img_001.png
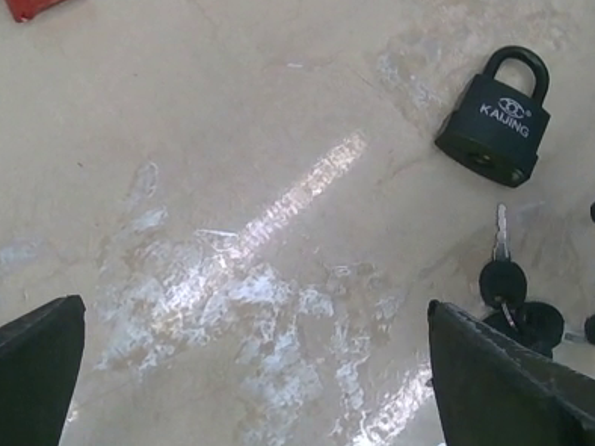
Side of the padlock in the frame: right.
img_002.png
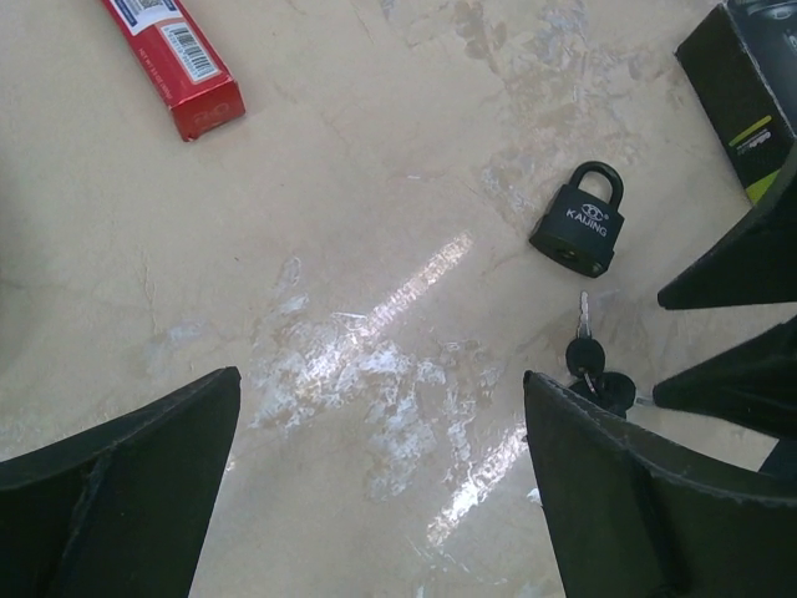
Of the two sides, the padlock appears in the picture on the right.
